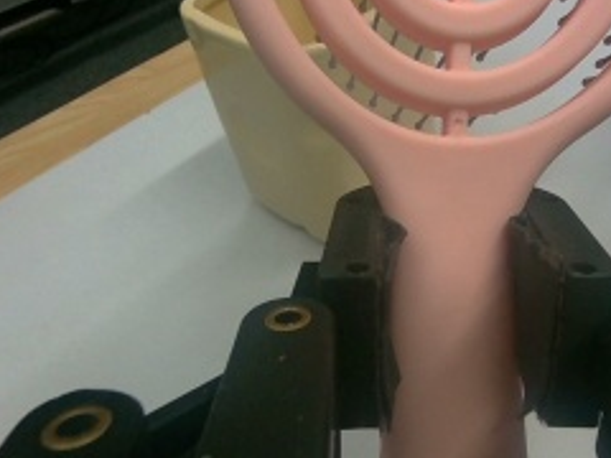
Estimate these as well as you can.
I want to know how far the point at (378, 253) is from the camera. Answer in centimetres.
Depth: 7.4 centimetres.
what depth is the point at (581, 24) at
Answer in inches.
About 2.6 inches.
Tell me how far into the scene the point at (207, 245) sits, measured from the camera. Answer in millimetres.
About 295 millimetres from the camera.
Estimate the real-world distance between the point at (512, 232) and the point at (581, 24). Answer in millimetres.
My estimate is 30 millimetres.
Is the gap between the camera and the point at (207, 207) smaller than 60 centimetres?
Yep
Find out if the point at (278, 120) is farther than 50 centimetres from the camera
Nope
